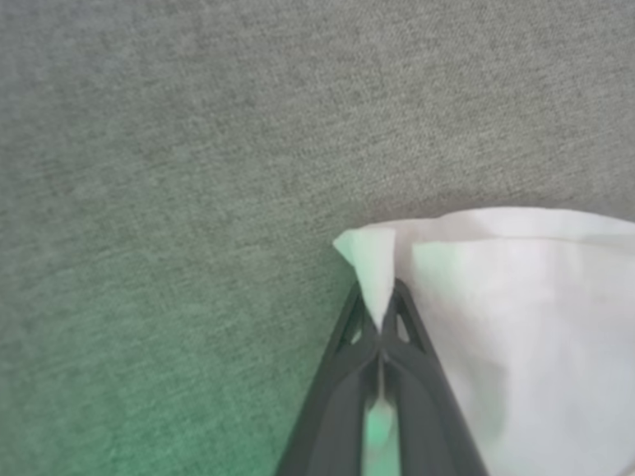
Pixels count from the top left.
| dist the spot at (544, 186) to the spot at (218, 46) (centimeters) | 11.1 |
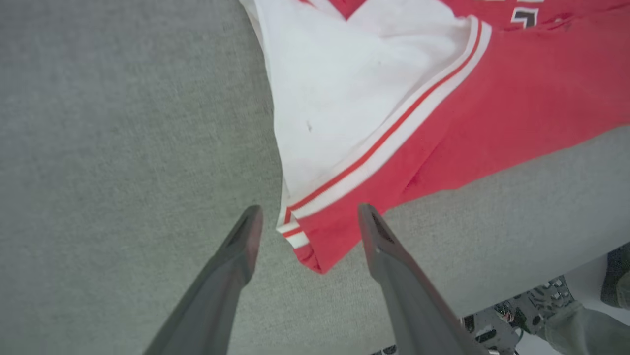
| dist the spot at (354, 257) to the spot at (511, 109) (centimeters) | 17.3 |
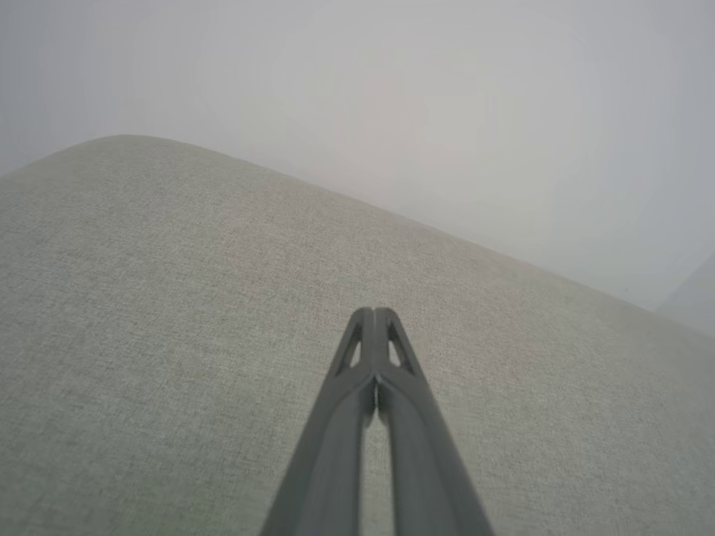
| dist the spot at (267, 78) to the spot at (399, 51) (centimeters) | 20.0 |
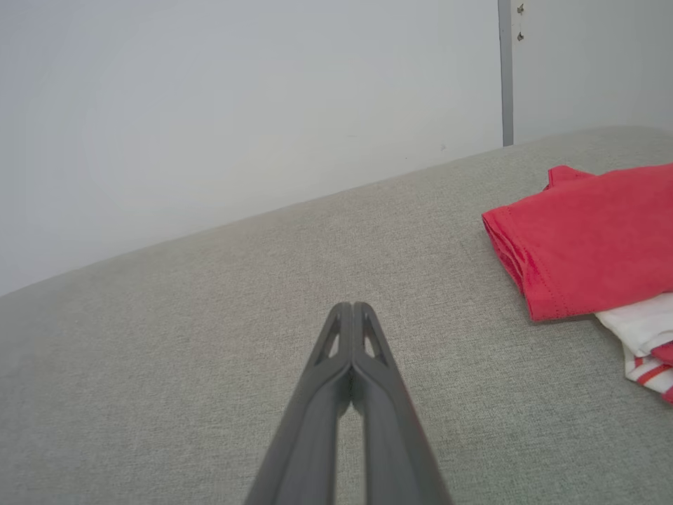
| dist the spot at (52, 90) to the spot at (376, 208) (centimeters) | 56.3 |
